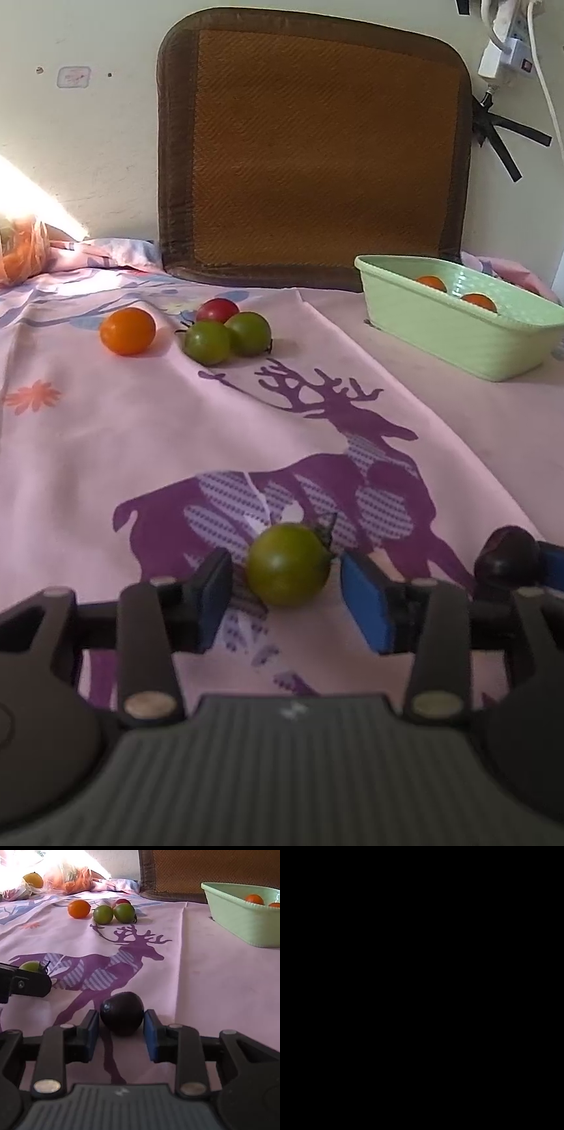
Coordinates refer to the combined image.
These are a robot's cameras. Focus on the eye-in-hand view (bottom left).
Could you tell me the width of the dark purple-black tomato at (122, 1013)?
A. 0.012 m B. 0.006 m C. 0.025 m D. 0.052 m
C
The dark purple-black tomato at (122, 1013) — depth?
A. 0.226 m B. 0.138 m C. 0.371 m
B
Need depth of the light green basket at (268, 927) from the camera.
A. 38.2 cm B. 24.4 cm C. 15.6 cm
B
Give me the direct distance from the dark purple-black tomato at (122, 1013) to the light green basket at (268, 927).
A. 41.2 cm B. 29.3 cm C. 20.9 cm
C
